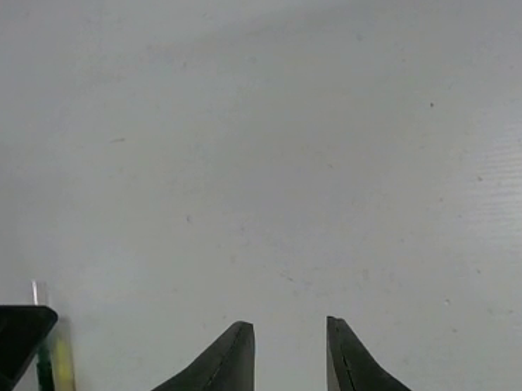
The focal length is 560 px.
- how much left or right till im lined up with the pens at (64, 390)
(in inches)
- Estimate: 6.1 in to the left.
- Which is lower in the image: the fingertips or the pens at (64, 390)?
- In the image, the pens at (64, 390) appears lower than the fingertips.
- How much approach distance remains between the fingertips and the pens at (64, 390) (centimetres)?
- That'd be 8.6 cm.
